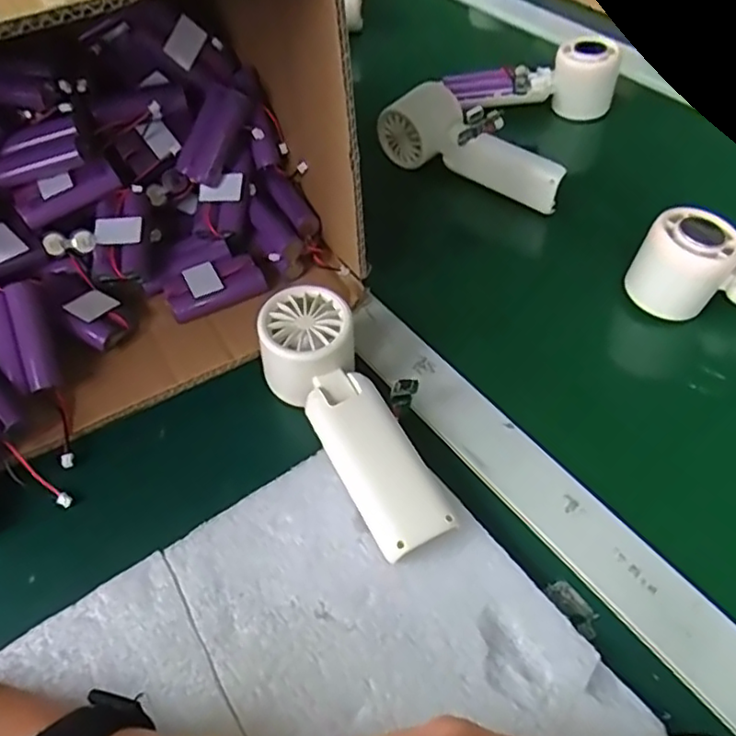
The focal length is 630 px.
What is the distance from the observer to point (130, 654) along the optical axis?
29.2 centimetres

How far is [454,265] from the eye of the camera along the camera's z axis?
0.564 meters

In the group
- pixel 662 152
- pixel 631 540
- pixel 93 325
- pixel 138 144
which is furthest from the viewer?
pixel 662 152

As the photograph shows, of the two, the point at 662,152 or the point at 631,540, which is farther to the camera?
the point at 662,152

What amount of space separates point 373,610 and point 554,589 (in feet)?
0.300

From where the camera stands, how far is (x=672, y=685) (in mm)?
287

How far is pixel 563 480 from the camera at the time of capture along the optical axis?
0.351 m

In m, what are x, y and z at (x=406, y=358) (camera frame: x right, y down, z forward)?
(0.025, -0.006, 0.414)

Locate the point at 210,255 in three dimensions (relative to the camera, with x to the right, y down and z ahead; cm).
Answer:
(-11.2, -8.0, 44.5)

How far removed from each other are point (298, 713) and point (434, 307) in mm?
383

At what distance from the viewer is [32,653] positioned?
0.294 meters

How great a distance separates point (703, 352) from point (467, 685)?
0.301m

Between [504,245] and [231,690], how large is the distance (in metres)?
0.404

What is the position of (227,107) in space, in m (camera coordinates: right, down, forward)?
(-0.093, -0.174, 0.419)

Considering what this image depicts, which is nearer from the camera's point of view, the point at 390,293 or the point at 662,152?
the point at 390,293

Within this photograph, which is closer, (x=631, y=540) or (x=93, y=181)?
(x=631, y=540)

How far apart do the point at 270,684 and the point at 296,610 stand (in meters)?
0.034

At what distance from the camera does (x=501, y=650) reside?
291 millimetres

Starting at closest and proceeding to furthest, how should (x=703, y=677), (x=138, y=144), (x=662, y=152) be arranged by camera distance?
1. (x=703, y=677)
2. (x=138, y=144)
3. (x=662, y=152)

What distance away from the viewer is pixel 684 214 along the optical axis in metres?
0.412

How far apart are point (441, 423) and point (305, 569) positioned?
0.394 feet

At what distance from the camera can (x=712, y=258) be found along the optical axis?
39.6 cm

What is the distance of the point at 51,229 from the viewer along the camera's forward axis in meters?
0.418
